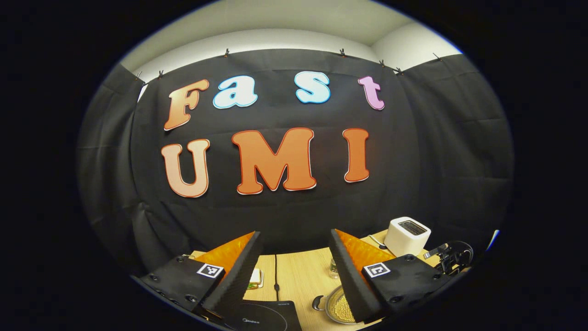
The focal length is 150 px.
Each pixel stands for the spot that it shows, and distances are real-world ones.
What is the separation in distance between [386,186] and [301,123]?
64.9 centimetres

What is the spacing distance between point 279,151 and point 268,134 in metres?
0.10

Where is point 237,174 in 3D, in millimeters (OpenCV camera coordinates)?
(-271, 42, 661)

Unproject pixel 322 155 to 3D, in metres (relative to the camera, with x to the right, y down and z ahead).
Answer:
(0.134, -0.065, 0.692)

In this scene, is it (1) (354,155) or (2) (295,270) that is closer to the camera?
(2) (295,270)

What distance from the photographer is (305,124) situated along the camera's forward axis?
67.2 cm

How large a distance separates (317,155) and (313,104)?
293 mm

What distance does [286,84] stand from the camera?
0.65 m

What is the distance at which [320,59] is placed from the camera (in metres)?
0.65

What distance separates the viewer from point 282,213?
2.317ft

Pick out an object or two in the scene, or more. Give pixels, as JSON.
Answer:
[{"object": "cooktop", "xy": [264, 317]}, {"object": "pot", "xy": [338, 306]}]

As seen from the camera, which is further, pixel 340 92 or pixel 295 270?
pixel 340 92

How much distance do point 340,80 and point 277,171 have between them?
0.67 meters

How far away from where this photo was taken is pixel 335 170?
707mm

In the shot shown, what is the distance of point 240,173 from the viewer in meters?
0.66

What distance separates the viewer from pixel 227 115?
24.44 inches

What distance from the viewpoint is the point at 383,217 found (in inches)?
31.46
